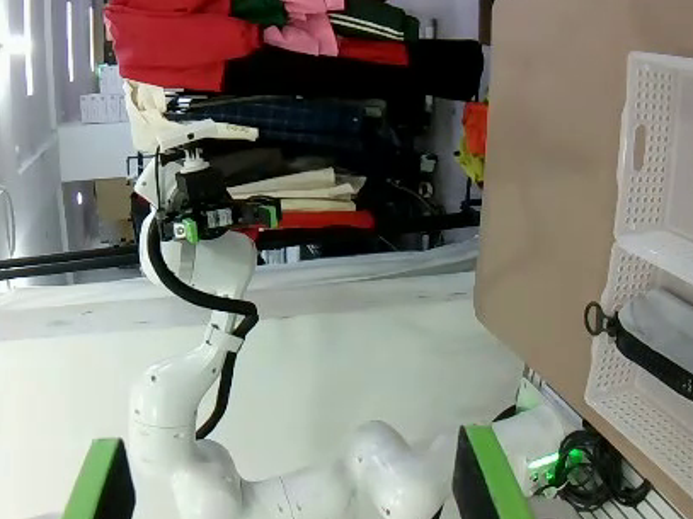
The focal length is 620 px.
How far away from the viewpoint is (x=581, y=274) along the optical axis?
840 millimetres

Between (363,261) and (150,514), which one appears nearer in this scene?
(150,514)

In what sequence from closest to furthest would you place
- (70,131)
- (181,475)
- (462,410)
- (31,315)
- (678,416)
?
(678,416) → (181,475) → (31,315) → (462,410) → (70,131)

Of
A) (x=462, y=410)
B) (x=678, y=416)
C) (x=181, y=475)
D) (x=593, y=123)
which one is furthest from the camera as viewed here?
(x=462, y=410)

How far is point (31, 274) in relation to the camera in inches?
79.31

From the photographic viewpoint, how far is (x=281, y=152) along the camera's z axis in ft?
6.469

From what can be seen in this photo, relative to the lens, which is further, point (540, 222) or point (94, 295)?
point (94, 295)

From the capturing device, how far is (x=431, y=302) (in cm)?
220.3

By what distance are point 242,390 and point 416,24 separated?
4.503 feet

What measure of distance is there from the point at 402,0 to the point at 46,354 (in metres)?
2.738

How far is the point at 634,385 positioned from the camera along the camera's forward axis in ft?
2.372

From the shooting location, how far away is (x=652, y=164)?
649 mm

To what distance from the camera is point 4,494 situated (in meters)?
1.925

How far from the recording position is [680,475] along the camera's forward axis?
575 mm

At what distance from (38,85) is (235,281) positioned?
16.020 feet

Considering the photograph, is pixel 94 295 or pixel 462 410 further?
pixel 462 410

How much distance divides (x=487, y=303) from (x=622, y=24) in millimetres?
566

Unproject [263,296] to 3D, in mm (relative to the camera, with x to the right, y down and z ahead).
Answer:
(-296, 133, 2182)

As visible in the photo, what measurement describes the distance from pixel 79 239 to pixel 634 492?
18.396 ft

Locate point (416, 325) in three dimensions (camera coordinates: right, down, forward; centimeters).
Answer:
(25.1, 23.6, 219.6)

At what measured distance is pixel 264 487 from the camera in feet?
3.251

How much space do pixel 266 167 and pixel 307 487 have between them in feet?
3.878

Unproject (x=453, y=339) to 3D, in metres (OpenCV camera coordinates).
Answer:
(0.400, 0.294, 2.260)
